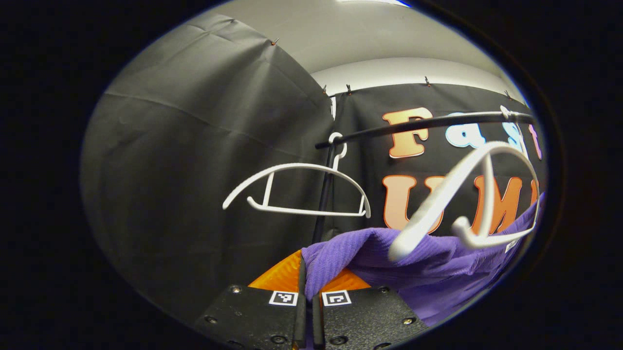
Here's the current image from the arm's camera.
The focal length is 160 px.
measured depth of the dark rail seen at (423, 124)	17.0 centimetres.
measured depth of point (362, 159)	78.0 centimetres.
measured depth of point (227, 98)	34.5 centimetres.
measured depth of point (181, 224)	24.6 centimetres.
